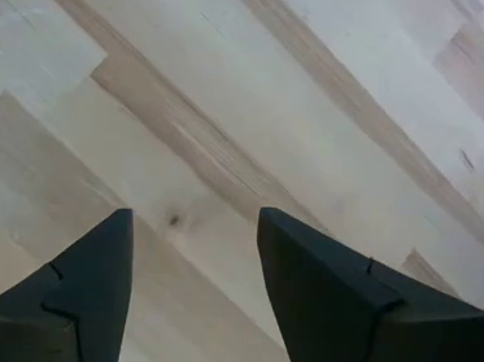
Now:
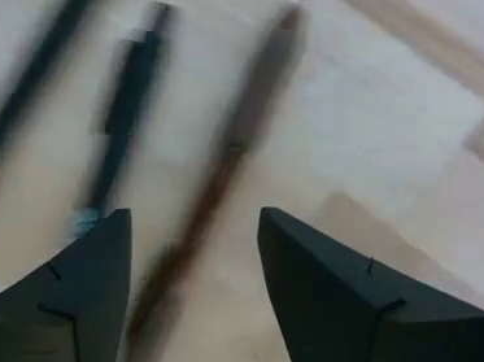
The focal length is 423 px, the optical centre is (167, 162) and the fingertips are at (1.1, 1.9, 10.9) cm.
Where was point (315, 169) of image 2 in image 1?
out of view
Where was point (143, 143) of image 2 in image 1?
out of view
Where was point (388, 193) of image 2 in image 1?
[40, 98]
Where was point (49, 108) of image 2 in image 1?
out of view
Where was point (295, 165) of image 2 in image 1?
out of view
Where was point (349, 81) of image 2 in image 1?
[21, 20]
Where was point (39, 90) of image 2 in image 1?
out of view
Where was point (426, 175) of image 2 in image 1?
[65, 90]
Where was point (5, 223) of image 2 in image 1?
out of view
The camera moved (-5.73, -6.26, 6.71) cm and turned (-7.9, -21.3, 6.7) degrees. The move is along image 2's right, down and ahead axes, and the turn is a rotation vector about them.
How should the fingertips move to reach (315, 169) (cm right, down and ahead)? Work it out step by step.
Match in image 1: out of view, so can't triangulate
Depth by eye ≈ 13.0 cm
Right of the camera = (x − centre x) × depth / focal length = (315 − 167) × 13.0 / 423 = 4.5 cm
Down from the camera = (y − centre y) × depth / focal length = (169 − 162) × 13.0 / 423 = 0.2 cm
From the fingertips = (right, down, depth) − fingertips = (4.5, 0.2, 13.0) − (1.1, 1.9, 10.9) = (3.4, -1.7, 2.1) cm
Between the fingers? no
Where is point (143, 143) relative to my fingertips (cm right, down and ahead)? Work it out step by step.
Match in image 1: out of view, so can't triangulate
Depth by eye ≈ 13.6 cm
Right of the camera = (x − centre x) × depth / focal length = (143 − 167) × 13.6 / 423 = -0.8 cm
Down from the camera = (y − centre y) × depth / focal length = (143 − 162) × 13.6 / 423 = -0.6 cm
From the fingertips = (right, down, depth) − fingertips = (-0.8, -0.6, 13.6) − (1.1, 1.9, 10.9) = (-1.9, -2.5, 2.7) cm
Between the fingers? no
